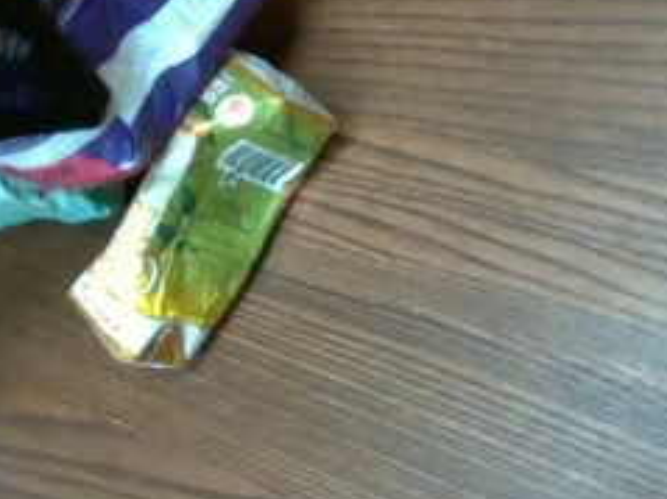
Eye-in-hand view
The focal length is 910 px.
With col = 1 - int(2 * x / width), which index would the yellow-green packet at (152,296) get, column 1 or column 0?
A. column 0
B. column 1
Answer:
B.
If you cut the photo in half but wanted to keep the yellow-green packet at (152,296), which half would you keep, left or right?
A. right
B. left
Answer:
B.
